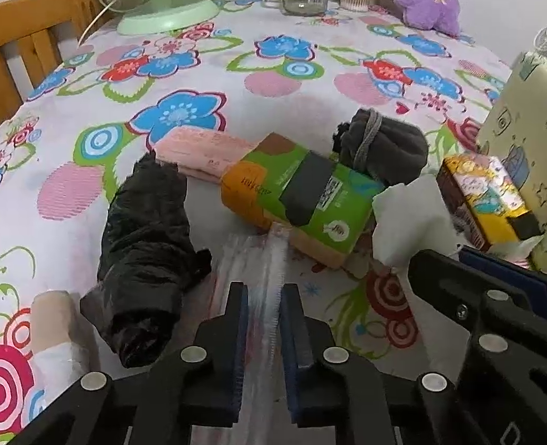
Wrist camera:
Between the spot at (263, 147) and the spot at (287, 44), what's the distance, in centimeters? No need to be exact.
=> Approx. 24 centimeters.
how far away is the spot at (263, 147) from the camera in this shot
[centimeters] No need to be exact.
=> Approx. 17 centimeters.
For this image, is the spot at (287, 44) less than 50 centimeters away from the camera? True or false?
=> True.
